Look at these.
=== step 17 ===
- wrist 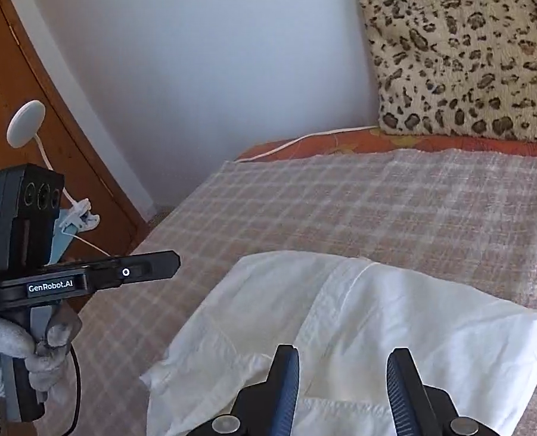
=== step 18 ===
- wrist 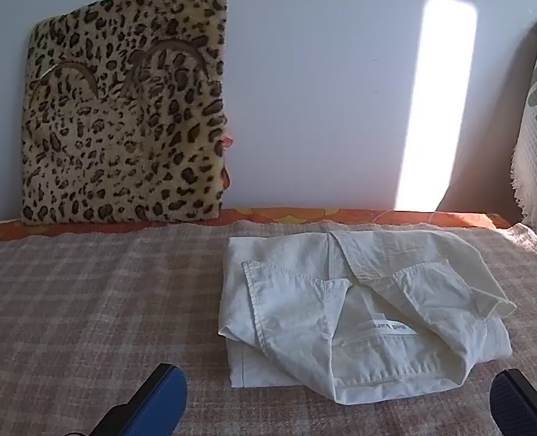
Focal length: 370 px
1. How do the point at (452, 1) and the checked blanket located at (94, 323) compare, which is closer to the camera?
The checked blanket located at (94, 323), it seems.
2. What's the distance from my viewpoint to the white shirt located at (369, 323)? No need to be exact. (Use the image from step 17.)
About 21 cm.
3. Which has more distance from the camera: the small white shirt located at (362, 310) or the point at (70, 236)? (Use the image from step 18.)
The point at (70, 236) is the more distant one.
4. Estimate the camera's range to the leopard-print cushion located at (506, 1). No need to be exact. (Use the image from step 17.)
30 cm from the camera.
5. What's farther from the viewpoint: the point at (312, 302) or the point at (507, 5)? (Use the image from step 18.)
the point at (507, 5)
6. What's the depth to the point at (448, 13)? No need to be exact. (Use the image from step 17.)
It's 36 cm away.
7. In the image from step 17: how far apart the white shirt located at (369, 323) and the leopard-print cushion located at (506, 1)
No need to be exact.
About 38 cm, straight-line.
